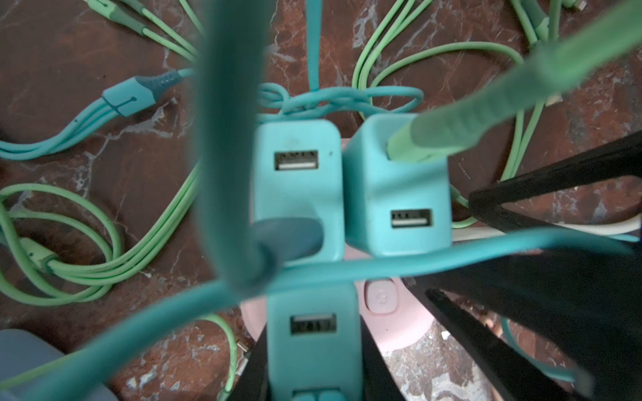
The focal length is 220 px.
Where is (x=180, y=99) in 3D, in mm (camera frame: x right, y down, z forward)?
(-86, -58, 139)

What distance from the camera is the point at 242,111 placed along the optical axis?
3.2 centimetres

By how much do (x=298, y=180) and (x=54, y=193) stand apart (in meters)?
0.154

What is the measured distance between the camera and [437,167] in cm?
6.5

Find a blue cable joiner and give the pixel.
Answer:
(130, 97)

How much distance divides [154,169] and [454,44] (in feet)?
0.664

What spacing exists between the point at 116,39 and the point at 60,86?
4.4 centimetres

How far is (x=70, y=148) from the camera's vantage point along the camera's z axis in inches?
5.36

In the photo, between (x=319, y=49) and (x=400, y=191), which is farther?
(x=319, y=49)

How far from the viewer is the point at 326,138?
0.064 metres

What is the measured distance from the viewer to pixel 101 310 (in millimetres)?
133

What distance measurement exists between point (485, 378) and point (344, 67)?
0.659ft

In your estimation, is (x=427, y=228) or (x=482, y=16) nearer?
(x=427, y=228)

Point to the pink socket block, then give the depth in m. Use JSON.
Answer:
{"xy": [413, 326], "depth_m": 0.108}

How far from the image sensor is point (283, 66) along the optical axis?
0.142m

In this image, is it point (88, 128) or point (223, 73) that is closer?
point (223, 73)

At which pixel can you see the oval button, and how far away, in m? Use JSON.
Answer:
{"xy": [380, 296], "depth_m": 0.108}

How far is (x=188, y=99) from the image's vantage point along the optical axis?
14.0cm

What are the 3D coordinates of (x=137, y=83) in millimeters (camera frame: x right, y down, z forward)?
(-100, -60, 124)

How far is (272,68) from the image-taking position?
14.2 cm
